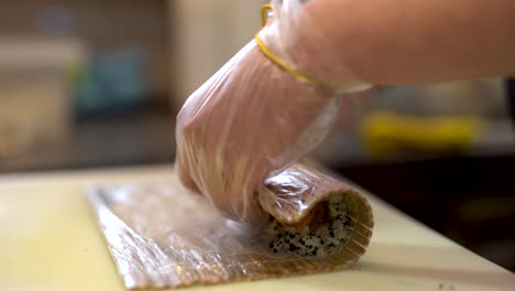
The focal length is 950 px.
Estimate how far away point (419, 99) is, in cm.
198.7
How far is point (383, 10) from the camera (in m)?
0.99
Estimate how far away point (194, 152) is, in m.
1.10
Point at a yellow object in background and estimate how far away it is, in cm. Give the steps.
Location: (418, 132)
Edge pixels: (361, 132), (481, 132)
Apparent span = 481 - 361 = 120 px
True span ~ 23.0 cm
Depth = focal length * true span / apparent span = 950 * 23.0 / 120 = 182.1 cm
